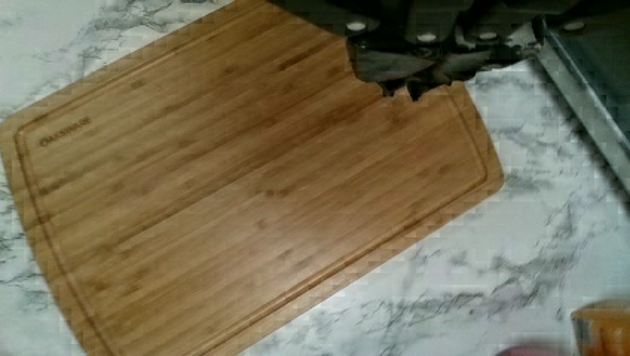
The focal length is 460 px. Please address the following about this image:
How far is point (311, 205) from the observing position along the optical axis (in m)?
0.43

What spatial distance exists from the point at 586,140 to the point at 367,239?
0.837 feet

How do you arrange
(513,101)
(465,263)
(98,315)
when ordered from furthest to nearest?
(513,101) → (465,263) → (98,315)

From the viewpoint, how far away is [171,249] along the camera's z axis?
413mm

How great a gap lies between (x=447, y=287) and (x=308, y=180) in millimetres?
168

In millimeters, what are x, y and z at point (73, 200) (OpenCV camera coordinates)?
(-226, 25, 418)

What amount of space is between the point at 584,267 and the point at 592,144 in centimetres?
12.7

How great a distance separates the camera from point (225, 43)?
453 millimetres

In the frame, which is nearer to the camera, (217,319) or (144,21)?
(217,319)

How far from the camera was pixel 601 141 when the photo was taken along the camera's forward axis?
437 mm

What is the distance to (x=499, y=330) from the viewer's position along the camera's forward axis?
43.5cm

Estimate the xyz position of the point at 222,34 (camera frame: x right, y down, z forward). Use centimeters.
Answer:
(-9.9, -13.7, 45.4)

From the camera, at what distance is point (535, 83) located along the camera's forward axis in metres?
0.48

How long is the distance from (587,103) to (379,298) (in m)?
0.27

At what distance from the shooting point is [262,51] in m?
0.45

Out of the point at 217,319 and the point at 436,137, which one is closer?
the point at 217,319

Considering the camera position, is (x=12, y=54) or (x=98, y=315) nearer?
(x=98, y=315)

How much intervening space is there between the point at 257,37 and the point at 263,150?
0.380ft

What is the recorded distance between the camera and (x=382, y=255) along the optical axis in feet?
1.40

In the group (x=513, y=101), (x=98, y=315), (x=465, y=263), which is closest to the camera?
(x=98, y=315)

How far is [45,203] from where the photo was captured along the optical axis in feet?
1.37

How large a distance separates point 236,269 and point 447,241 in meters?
0.20

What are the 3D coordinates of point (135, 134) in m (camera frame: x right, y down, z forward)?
(-0.175, -0.037, 0.432)
